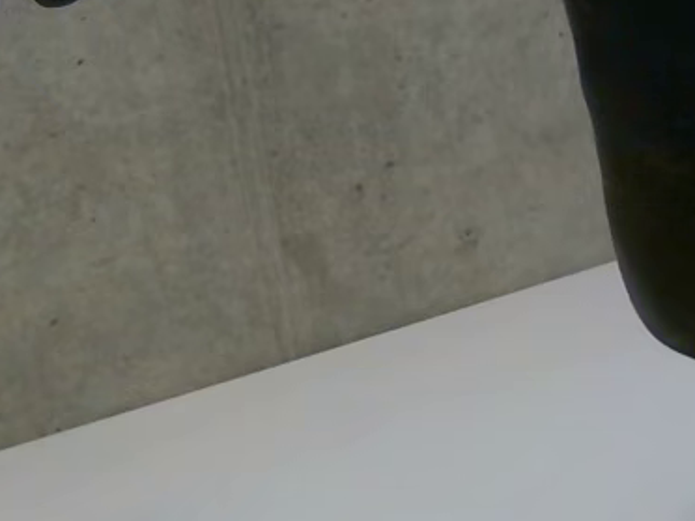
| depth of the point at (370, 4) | 69.8 centimeters |
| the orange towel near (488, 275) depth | Not in the image |
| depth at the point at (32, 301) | 62.4 centimeters |
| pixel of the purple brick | Not in frame |
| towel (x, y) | Not in the image |
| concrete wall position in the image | (144, 187) |
